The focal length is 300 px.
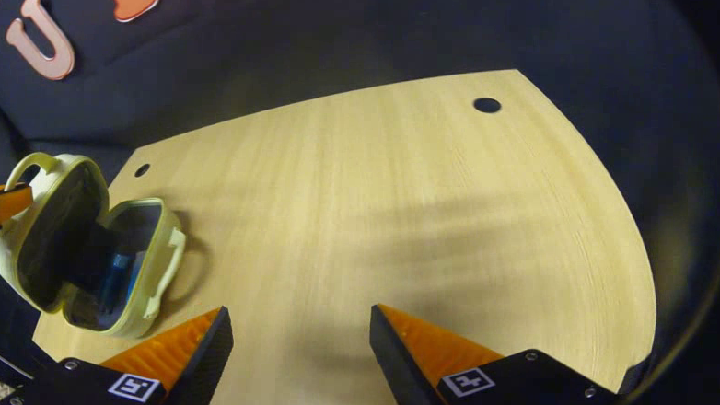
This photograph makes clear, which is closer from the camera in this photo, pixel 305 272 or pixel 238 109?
pixel 305 272

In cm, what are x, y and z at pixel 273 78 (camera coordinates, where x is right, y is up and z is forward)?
(-16.8, 29.3, 54.5)

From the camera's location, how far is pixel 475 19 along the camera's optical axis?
0.43 metres

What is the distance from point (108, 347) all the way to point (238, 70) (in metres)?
0.65

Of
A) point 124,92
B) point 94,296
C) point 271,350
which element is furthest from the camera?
point 124,92

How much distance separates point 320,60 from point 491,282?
1.690 feet

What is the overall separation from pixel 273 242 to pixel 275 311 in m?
0.11

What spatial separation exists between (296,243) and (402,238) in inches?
5.48

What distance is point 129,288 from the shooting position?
36.8 centimetres

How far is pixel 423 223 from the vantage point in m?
0.36

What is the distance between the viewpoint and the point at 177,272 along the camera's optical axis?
379 millimetres

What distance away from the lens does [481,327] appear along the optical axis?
0.861 ft

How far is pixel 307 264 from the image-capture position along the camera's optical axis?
35.7 centimetres

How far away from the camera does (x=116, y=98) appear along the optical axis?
19.94 inches

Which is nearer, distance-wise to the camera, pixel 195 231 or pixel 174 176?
pixel 195 231

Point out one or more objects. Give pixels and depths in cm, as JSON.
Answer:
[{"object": "blue skin care product", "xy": [116, 272], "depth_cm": 38.2}, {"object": "black cloth wall", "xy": [299, 23], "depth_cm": 43.5}, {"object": "pale wooden bench", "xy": [400, 234], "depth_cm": 36.0}]

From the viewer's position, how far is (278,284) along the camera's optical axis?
34.4 centimetres

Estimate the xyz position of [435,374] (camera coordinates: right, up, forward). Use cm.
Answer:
(3.2, -7.1, 9.0)
